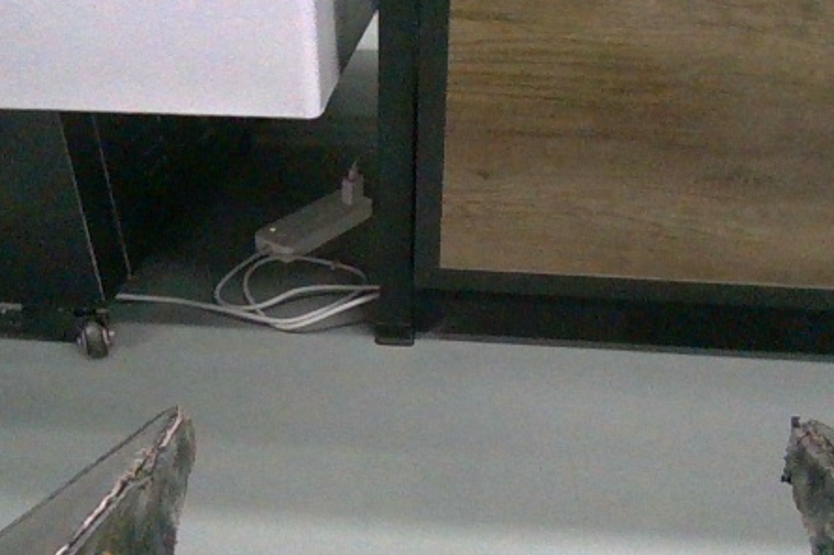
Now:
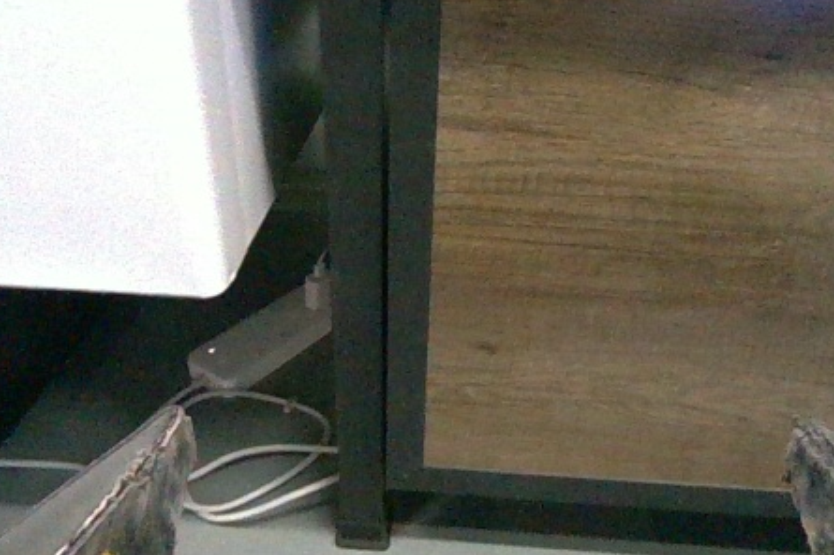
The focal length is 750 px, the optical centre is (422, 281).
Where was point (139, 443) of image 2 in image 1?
on the gripper
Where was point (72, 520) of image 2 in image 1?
on the gripper
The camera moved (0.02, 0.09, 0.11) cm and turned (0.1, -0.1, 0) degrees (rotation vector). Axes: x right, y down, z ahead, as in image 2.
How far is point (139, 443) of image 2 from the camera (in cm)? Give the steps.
Same point in image 1: it moves with the camera, so can't triangulate
Estimated depth ≈ 8.7 cm
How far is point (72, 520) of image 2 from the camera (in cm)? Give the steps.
Same point in image 1: it moves with the camera, so can't triangulate
Estimated depth ≈ 7.4 cm
